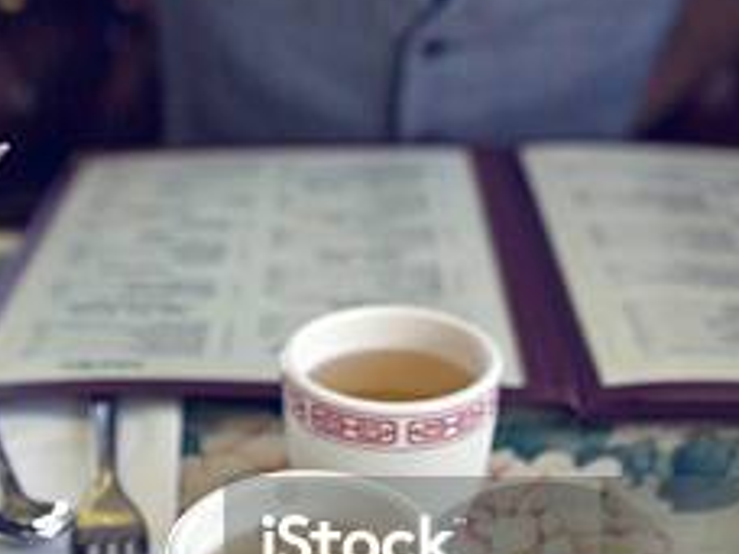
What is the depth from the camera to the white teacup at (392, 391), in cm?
52.7
